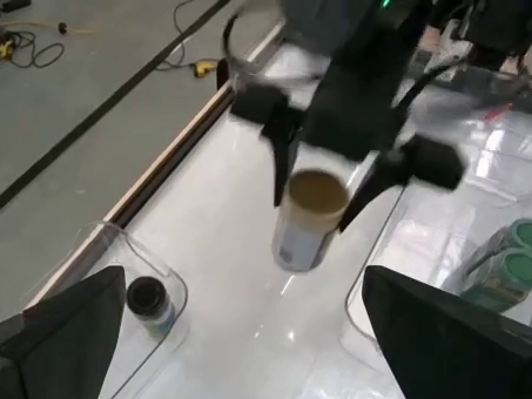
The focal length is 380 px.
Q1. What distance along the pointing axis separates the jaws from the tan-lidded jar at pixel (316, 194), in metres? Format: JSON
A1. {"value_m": 0.222}

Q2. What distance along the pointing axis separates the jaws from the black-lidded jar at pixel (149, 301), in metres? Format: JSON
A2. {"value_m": 0.253}

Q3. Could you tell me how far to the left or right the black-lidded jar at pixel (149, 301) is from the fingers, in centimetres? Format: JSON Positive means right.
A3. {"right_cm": -7.7}

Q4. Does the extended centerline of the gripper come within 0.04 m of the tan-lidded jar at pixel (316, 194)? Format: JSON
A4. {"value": false}

